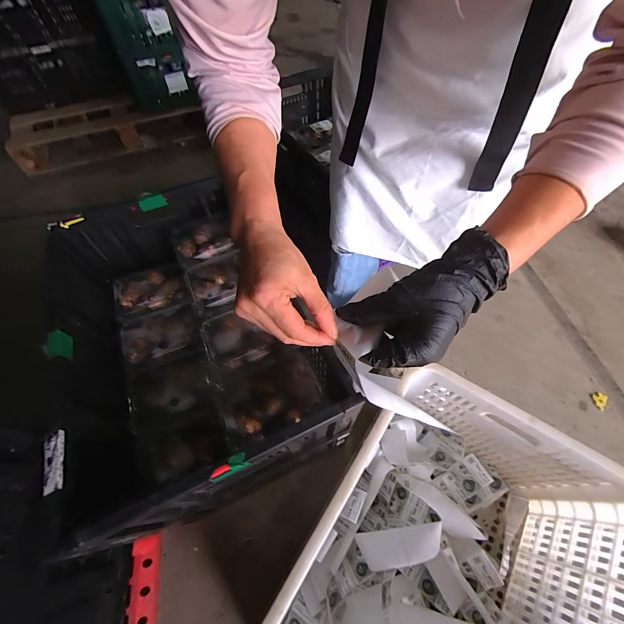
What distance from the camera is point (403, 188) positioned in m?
0.45

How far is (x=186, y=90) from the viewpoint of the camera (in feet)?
4.32

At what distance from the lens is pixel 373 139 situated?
1.386 feet

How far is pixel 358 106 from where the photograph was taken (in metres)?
0.40

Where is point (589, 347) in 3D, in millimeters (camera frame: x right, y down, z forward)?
(866, 110, 907)

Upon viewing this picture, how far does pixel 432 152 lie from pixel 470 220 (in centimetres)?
11.7

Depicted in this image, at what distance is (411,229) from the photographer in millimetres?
497

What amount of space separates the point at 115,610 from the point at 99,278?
614mm

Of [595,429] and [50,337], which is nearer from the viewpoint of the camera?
[50,337]

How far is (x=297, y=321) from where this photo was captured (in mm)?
236

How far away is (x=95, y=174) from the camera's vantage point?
1.25 metres

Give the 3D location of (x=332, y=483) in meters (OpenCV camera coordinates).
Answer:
(0.049, 0.419, 0.711)

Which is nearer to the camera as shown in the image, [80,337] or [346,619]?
[80,337]

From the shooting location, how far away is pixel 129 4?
1.04 meters

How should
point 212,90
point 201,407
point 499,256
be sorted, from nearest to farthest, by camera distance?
point 499,256 → point 212,90 → point 201,407

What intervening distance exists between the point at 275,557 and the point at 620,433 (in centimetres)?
94.3

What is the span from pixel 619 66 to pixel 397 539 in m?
0.73

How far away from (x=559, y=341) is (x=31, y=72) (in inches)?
84.34

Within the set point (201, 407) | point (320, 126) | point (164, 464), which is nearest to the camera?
point (164, 464)

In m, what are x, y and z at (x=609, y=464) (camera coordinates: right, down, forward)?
(0.451, 0.232, 0.441)

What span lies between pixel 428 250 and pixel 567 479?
500 mm

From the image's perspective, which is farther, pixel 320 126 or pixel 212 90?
pixel 320 126

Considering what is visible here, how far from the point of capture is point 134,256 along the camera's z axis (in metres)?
0.69
